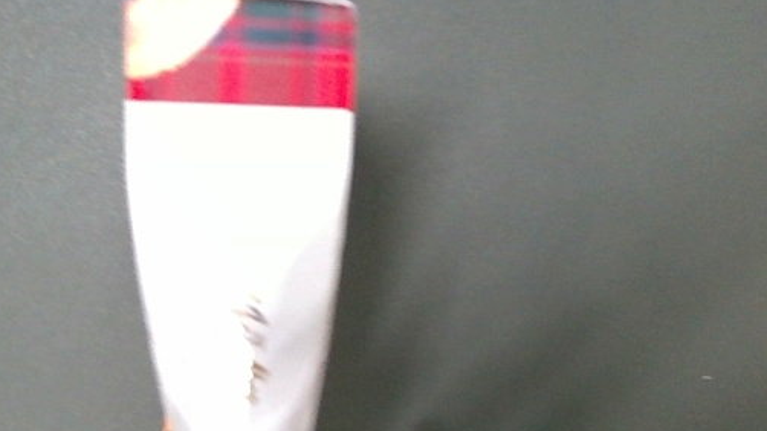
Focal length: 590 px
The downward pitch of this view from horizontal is 83 degrees.
